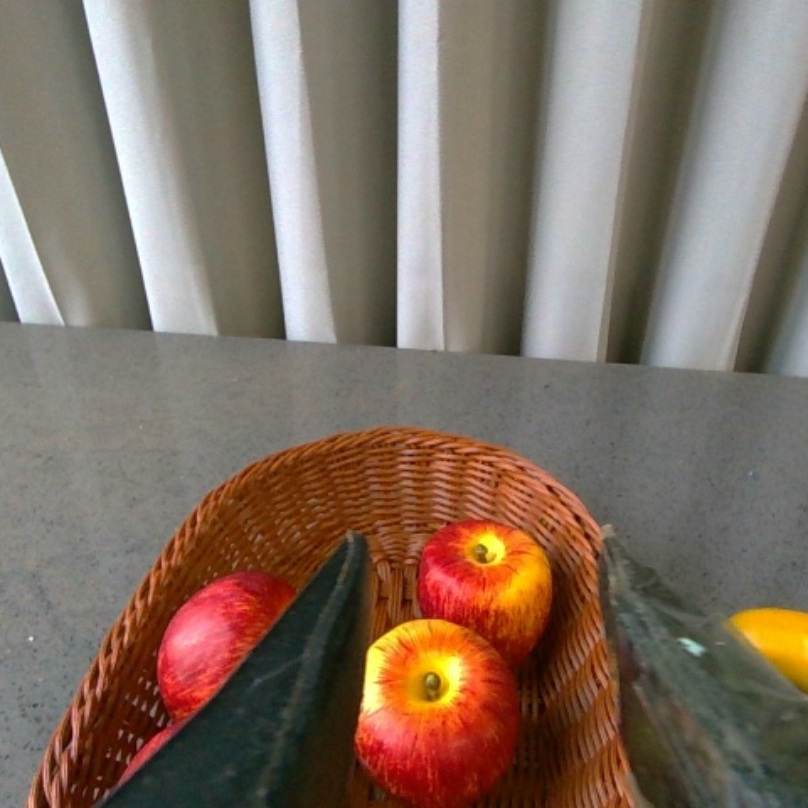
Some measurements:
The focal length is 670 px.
Prompt: In the approach direction, what's the distance between the fingertips and the apple at (483, 571) (centimeters)? Answer in a sentence.
Response: The along-axis distance from the fingertips to the apple at (483, 571) works out to 16.6 cm.

Prompt: vertical gripper-frame offset to the apple at (483, 571) (centimeters)? Answer in a sentence.
Response: In the gripper's own frame, the apple at (483, 571)'s up/down displacement from the approach line is 16.0 cm down.

Prompt: gripper to the apple at (483, 571): go left or go right? Answer in a sentence.
Response: Relative to the end effector, the apple at (483, 571) falls on the right.

